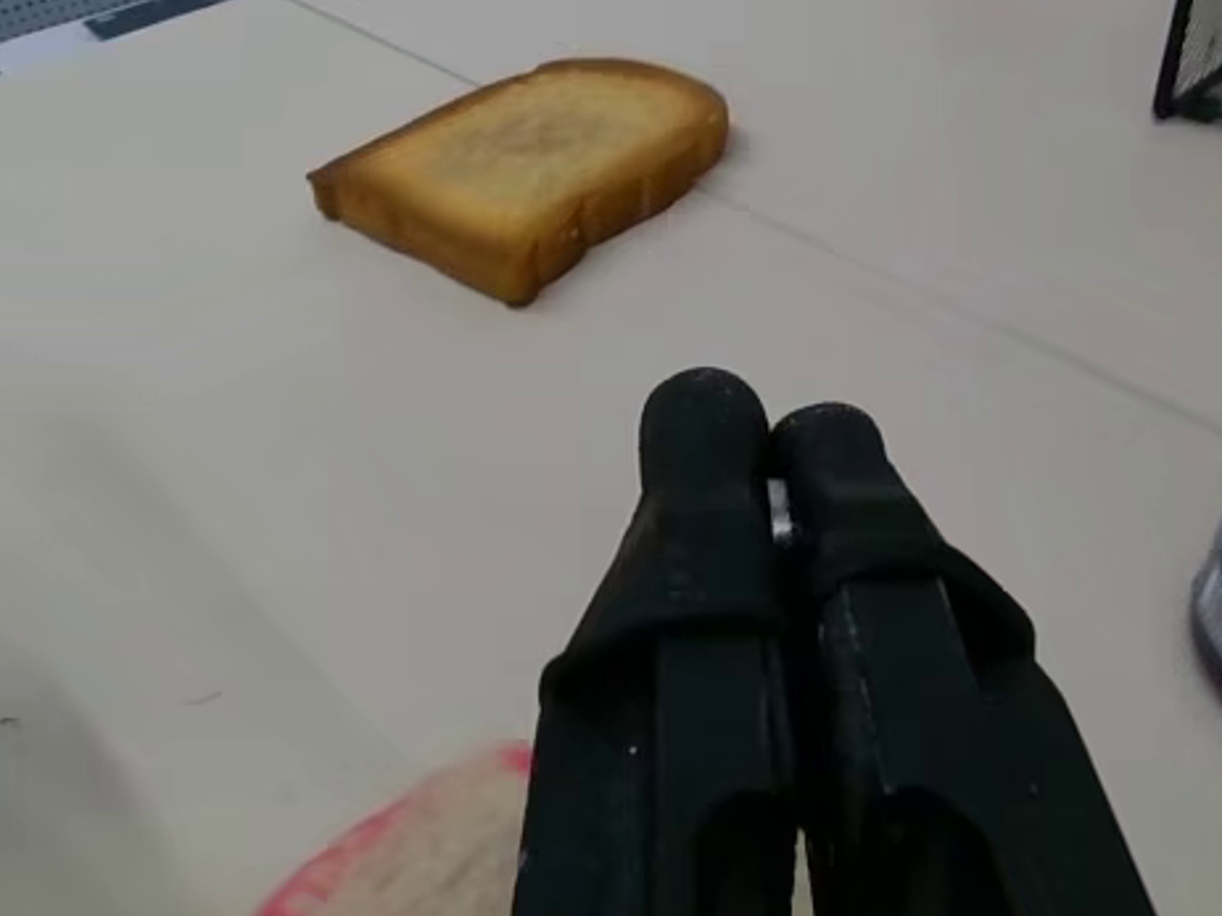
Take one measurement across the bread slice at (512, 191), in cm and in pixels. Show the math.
True size ≈ 13.7 cm
Edges: (396, 249), (713, 91)
Apparent size = √((713 - 396)² + (249 - 91)²) = 354 px
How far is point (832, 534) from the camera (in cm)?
7.5
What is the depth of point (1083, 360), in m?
0.29
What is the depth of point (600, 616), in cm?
6.8
